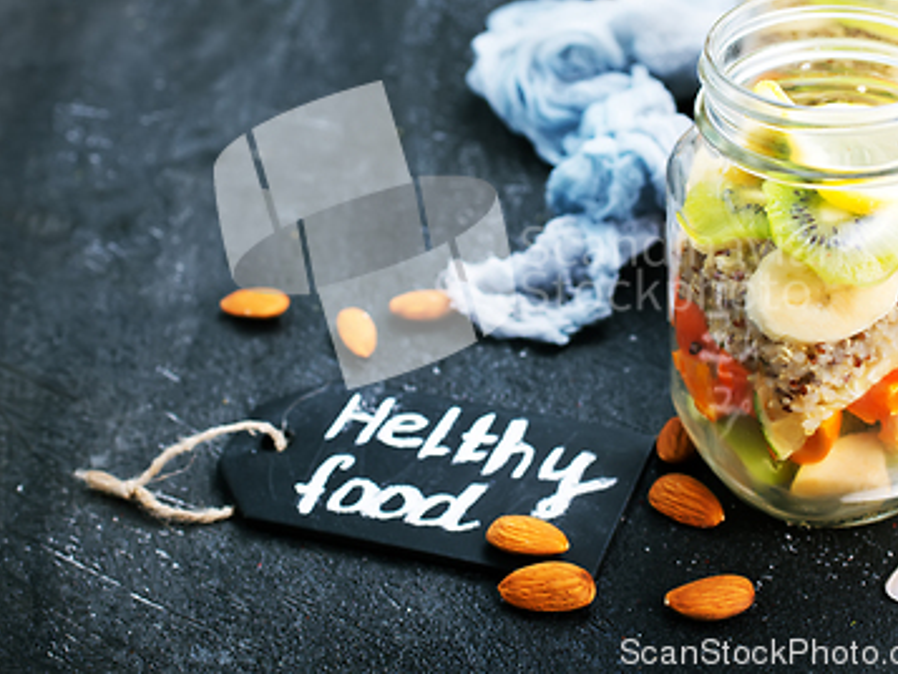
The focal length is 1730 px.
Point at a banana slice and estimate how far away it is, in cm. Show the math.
Pixel: (816, 303)
Endpoints: (745, 300), (894, 308)
Size in the image = sqrt((894 - 745)**2 + (308 - 300)**2) = 149 px
Actual size ~ 3.5 cm
Depth = focal length * actual size / size in the image = 1730 * 3.5 / 149 = 40.6 cm
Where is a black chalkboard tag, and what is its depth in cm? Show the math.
Pixel: (431, 471)
Endpoints: (220, 461), (637, 481)
Size in the image = sqrt((637 - 220)**2 + (481 - 461)**2) = 417 px
Actual size ~ 11.5 cm
Depth = focal length * actual size / size in the image = 1730 * 11.5 / 417 = 47.7 cm
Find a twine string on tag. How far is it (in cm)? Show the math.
Pixel: (159, 464)
Endpoints: (94, 489), (285, 438)
Size in the image = sqrt((285 - 94)**2 + (489 - 438)**2) = 198 px
Actual size ~ 5.4 cm
Depth = focal length * actual size / size in the image = 1730 * 5.4 / 198 = 47.2 cm
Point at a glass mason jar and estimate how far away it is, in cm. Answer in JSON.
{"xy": [843, 250], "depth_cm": 39.9}
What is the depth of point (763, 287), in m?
0.410
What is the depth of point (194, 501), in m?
0.477
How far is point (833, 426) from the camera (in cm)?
42.4
